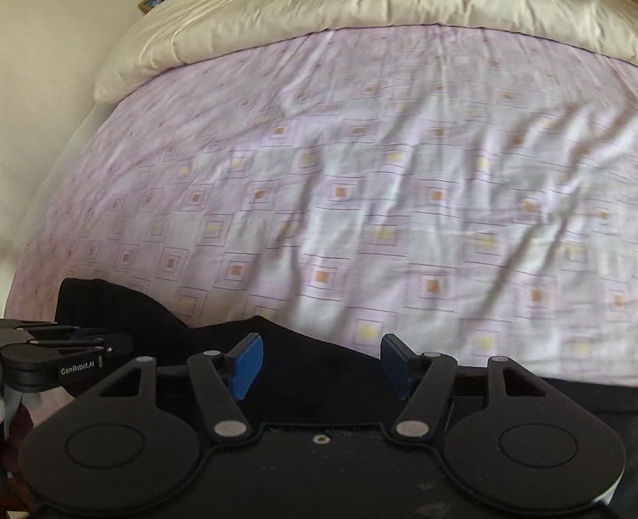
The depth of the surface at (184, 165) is 37.4 centimeters.
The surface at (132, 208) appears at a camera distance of 37.4 centimeters.
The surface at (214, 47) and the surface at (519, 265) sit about 64.1 centimeters from each other.
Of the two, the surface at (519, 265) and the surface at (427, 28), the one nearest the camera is the surface at (519, 265).
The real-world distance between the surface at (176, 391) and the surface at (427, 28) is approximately 58.5 centimeters.
